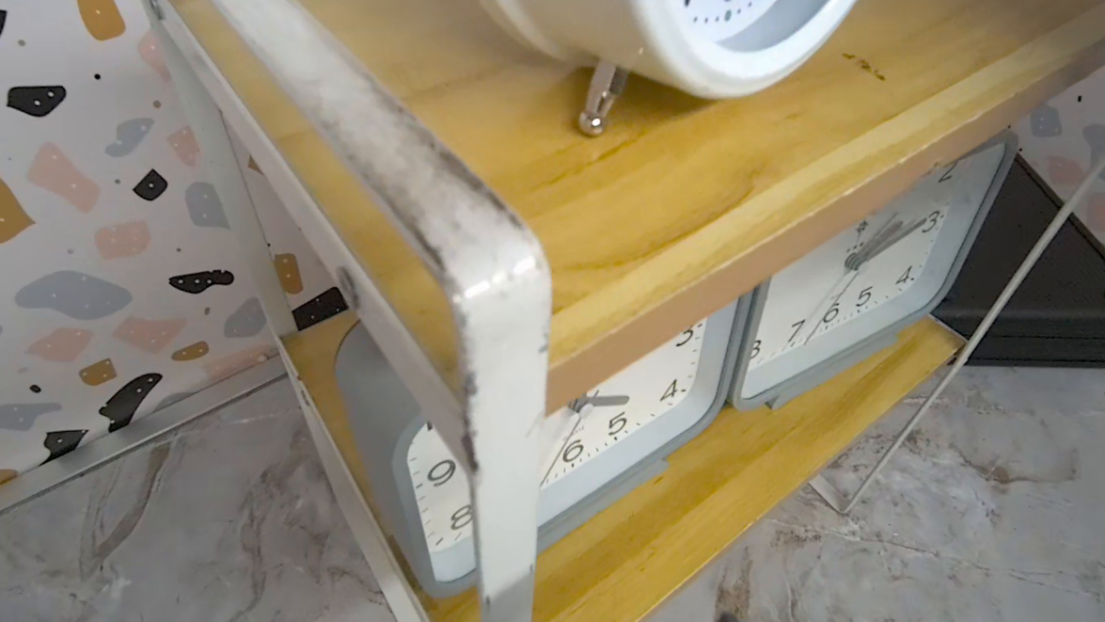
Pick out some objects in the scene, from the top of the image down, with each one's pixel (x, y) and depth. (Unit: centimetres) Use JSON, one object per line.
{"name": "round white alarm clock", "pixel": [845, 301], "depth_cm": 28.3}
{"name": "round white alarm clock", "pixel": [616, 437], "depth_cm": 23.7}

